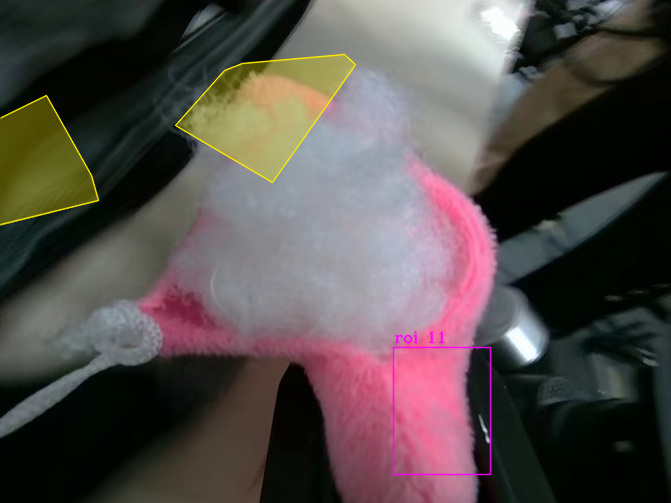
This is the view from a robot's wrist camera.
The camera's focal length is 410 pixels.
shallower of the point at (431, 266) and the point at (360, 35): The point at (431, 266).
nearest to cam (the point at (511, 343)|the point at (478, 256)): The point at (478, 256).
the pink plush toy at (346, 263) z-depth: 2 in.
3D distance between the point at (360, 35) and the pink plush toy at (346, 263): 9 in.
